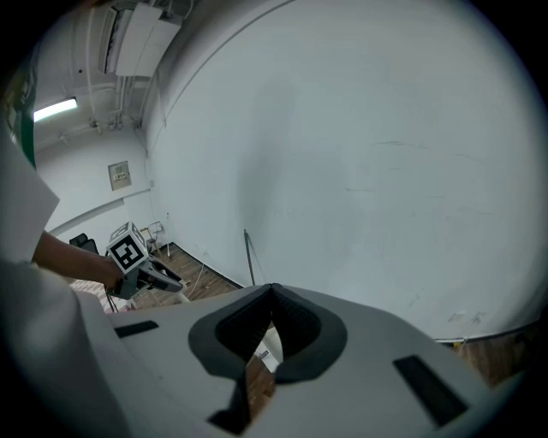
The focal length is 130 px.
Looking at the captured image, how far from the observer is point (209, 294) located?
123.9cm

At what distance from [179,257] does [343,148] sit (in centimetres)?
277.4

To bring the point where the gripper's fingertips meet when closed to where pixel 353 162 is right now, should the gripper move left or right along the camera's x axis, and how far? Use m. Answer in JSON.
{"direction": "right", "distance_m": 0.292}

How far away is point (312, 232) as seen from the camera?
1.959 feet

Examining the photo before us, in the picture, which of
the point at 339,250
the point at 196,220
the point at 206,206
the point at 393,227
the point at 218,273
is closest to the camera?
the point at 393,227

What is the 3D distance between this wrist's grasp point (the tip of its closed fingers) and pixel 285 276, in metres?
0.778

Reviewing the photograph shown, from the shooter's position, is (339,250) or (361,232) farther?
(339,250)

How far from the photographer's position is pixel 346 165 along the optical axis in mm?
422

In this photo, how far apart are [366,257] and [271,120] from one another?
75.3 cm

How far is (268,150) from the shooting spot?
572mm

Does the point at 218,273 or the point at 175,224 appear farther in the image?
the point at 175,224

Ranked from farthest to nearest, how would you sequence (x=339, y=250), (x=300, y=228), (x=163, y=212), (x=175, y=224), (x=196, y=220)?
(x=163, y=212) → (x=175, y=224) → (x=196, y=220) → (x=300, y=228) → (x=339, y=250)

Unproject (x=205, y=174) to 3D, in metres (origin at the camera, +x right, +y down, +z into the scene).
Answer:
(-0.548, -0.375, 0.910)

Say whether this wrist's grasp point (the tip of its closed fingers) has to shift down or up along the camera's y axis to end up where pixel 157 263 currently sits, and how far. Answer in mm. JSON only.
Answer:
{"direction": "down", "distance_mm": 54}

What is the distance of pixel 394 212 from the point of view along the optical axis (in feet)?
1.229

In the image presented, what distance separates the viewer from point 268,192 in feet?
2.163

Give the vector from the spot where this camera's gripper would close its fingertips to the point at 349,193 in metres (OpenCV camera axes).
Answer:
(0.295, -0.160, 0.344)

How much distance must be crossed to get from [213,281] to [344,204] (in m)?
1.627

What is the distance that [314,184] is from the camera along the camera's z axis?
20.34 inches

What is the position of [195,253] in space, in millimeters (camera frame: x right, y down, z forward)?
(-1183, 479, 1726)

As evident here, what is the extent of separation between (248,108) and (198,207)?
97.7 cm

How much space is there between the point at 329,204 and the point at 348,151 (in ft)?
0.720

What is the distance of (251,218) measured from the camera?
0.797 m

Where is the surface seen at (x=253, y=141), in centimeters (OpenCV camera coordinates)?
(-11.2, -41.2, 59.6)

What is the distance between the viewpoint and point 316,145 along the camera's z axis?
45.4cm

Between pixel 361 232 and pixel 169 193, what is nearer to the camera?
pixel 361 232

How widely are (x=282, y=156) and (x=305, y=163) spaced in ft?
0.367
